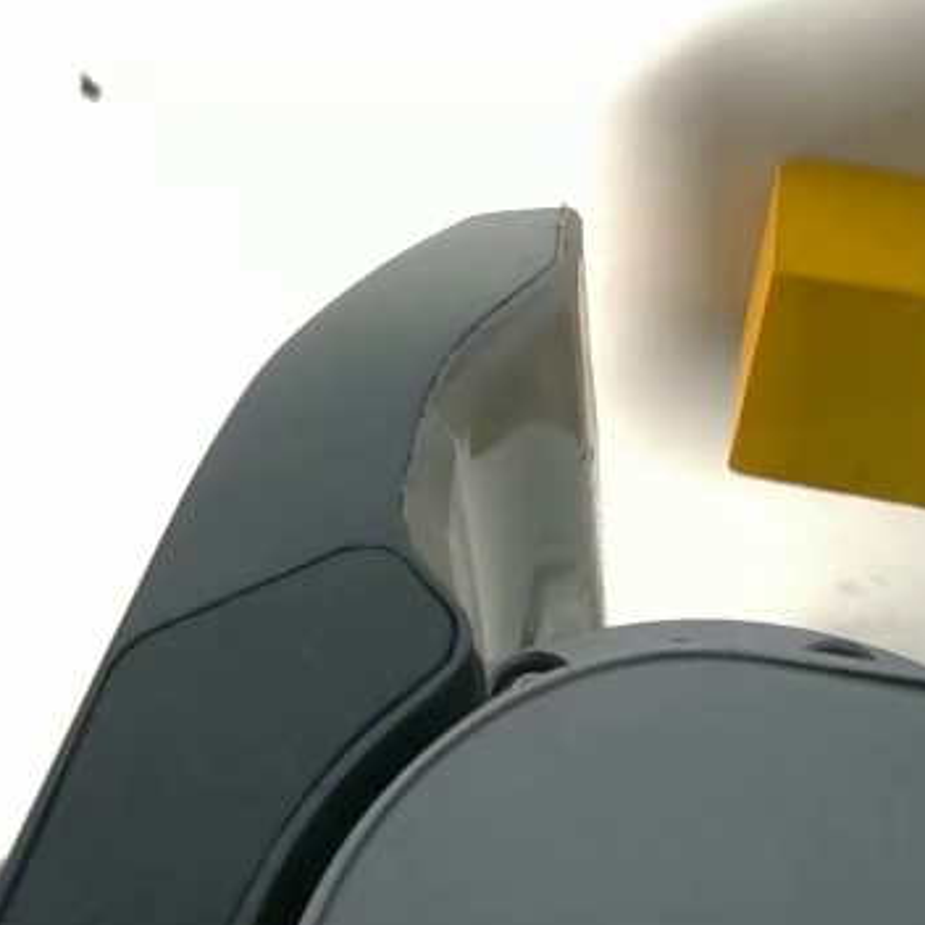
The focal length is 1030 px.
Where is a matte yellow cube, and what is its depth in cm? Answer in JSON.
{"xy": [900, 300], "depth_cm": 14.8}
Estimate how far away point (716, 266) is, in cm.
19.7
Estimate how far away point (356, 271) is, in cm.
21.4
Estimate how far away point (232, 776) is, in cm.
6.1
